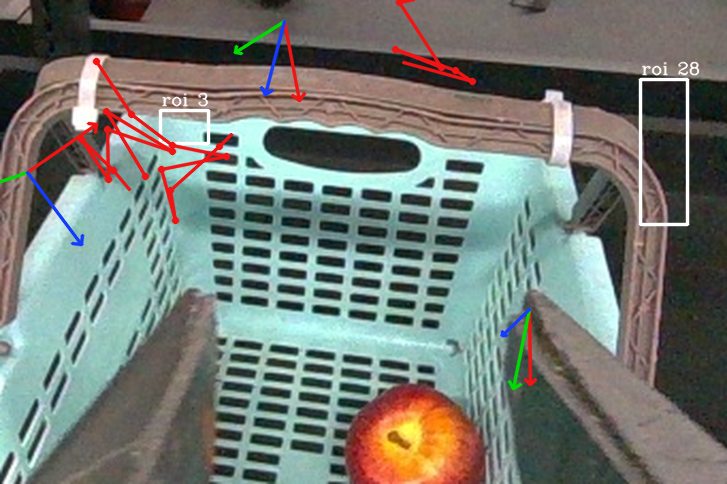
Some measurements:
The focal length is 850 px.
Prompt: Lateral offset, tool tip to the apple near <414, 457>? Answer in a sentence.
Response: In the left-right direction, the apple near <414, 457> is displaced from the claw by 67 millimeters right.

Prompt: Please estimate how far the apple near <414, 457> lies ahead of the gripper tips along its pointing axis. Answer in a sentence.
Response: Only counting the approach direction, the apple near <414, 457> is forward of the fingertip plane by 251 millimeters.

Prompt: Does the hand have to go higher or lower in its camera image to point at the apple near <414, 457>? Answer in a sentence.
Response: To point straight at the apple near <414, 457>, the robot's hand shifts in its camera picture down.

